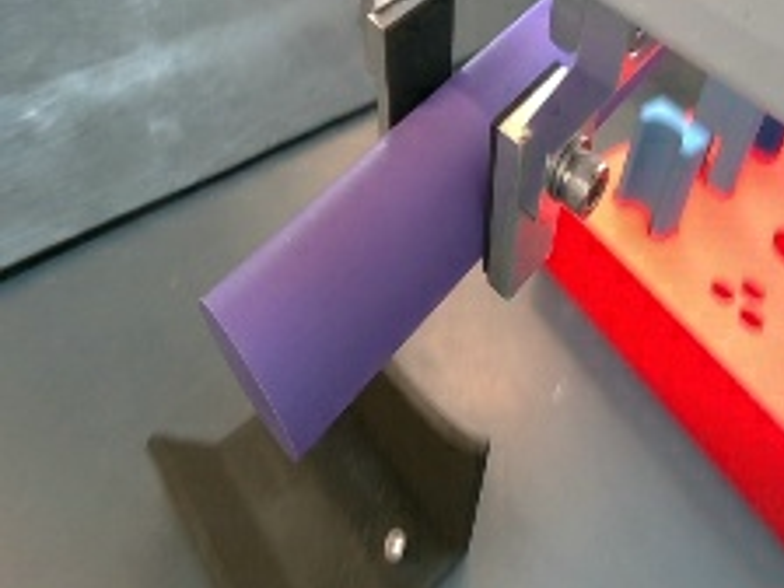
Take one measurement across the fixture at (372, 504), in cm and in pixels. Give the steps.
Actual size ~ 12.3 cm
Edge pixels: (210, 583), (487, 449)
Size in the image = sqrt((487 - 210)**2 + (583 - 449)**2) = 308 px
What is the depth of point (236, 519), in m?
0.260
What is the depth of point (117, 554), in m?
0.264
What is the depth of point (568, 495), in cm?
30.3
